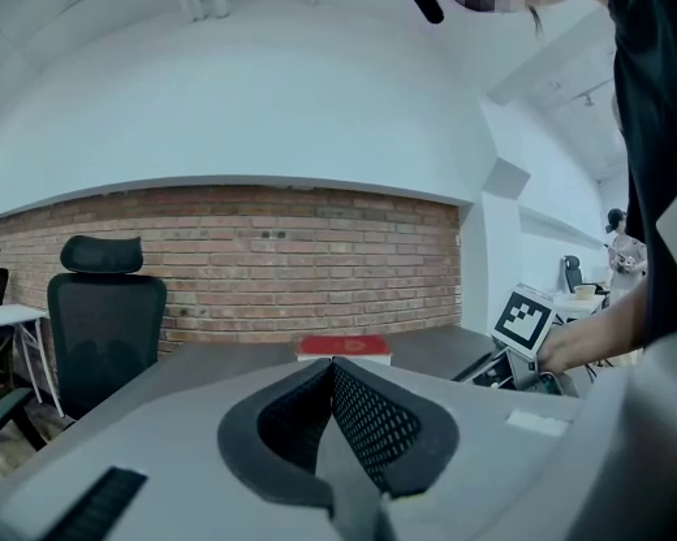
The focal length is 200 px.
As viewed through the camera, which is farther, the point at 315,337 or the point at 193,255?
the point at 193,255

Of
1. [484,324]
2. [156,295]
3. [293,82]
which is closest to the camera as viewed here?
[156,295]

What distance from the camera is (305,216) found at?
92.0cm

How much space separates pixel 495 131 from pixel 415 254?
891mm

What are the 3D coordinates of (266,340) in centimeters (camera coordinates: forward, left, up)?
(87.4, 33.7, -33.1)

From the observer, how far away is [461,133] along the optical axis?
986 mm

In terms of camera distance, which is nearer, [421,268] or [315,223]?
[315,223]

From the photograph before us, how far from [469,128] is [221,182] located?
4.749ft

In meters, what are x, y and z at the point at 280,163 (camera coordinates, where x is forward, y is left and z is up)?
(0.751, 0.248, 0.458)

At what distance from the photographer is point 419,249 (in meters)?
1.074

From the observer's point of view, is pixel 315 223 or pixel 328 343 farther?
pixel 315 223

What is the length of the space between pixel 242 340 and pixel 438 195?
48.36 inches

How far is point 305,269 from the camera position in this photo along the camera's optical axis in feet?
3.019

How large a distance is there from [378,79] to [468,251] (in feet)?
3.893

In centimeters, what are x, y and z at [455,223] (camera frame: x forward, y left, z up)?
(114.7, -75.5, 30.0)

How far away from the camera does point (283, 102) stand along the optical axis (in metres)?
0.743

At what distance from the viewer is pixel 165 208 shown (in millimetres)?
753

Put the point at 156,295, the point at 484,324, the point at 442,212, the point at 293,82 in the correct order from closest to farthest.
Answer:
the point at 156,295 → the point at 293,82 → the point at 484,324 → the point at 442,212

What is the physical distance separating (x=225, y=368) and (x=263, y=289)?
1.368ft

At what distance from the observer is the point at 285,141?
0.752 metres

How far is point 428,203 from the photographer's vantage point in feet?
3.591

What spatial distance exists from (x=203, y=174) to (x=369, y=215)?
0.806 metres

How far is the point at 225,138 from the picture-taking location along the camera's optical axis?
0.691m
